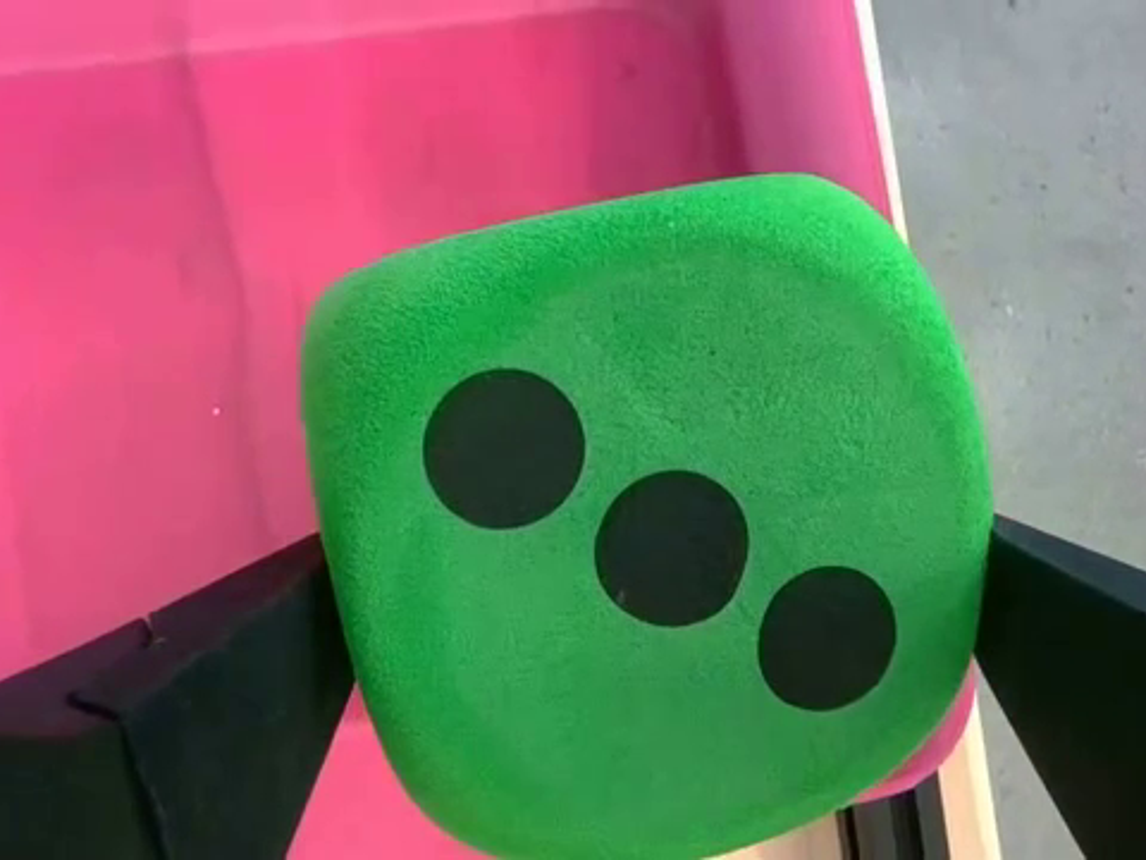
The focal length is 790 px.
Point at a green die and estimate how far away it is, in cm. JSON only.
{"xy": [641, 414], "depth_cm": 8.6}
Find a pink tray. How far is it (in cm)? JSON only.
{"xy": [137, 163], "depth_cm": 18.7}
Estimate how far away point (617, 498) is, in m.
0.087
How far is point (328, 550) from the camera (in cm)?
8.8
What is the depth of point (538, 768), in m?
0.091
